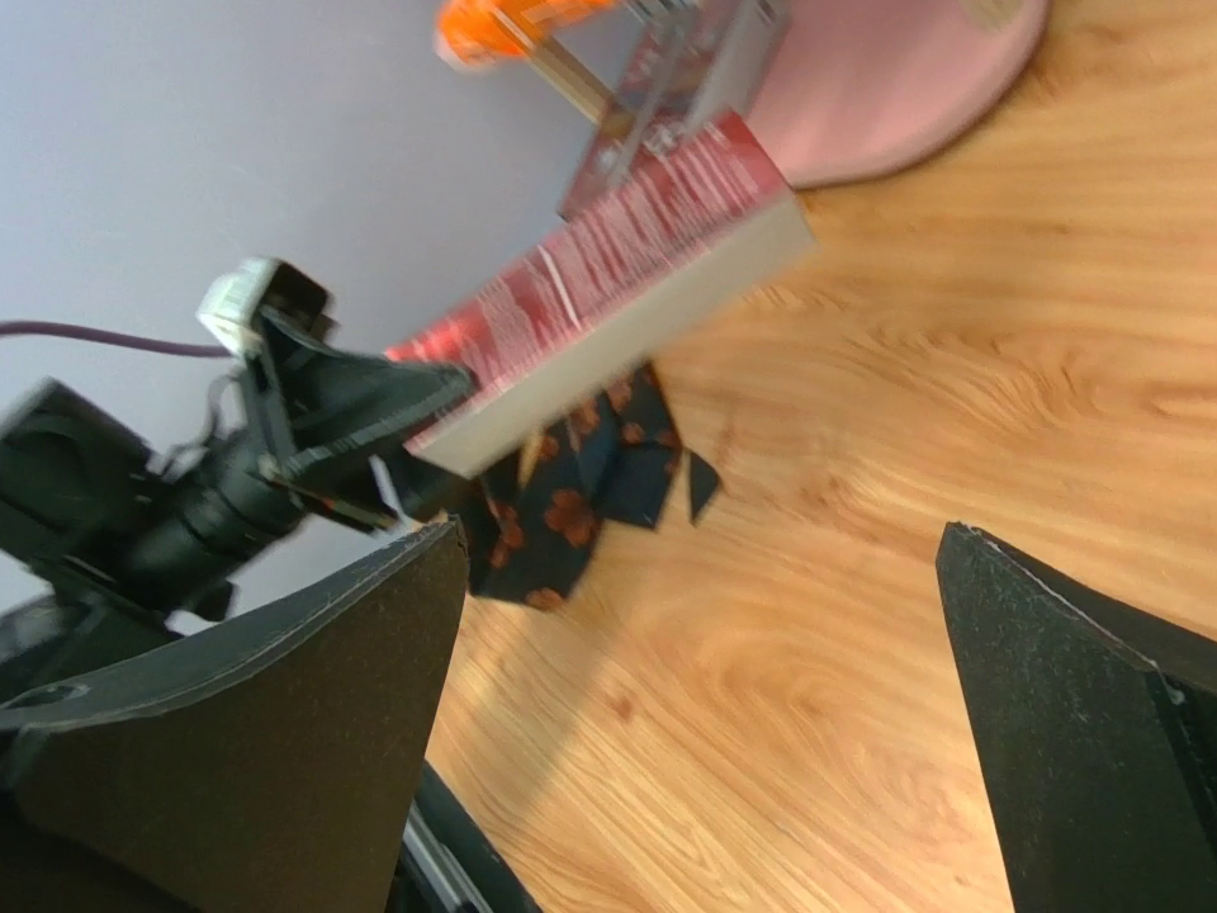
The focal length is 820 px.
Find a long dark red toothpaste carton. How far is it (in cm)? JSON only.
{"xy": [686, 236], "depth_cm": 34.1}
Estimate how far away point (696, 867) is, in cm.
39.8
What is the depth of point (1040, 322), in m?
0.40
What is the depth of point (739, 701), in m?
0.42
